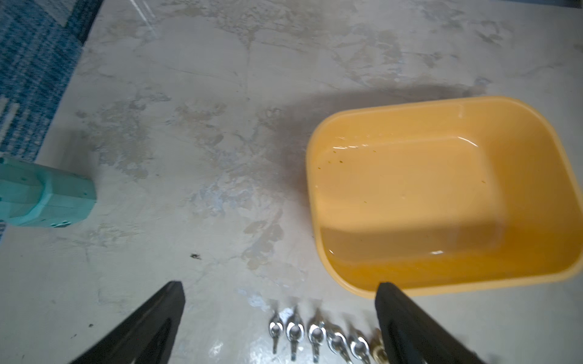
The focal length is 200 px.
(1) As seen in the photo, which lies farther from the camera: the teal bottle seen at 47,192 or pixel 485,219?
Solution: Pixel 485,219.
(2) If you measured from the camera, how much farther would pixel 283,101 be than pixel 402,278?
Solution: 0.069 m.
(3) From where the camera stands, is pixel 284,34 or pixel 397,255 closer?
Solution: Pixel 397,255.
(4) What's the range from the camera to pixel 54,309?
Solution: 0.230 m.
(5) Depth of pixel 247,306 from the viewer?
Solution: 0.228 m.
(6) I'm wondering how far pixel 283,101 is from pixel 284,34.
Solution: 0.102 m.
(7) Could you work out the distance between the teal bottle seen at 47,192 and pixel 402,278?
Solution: 0.374 m.
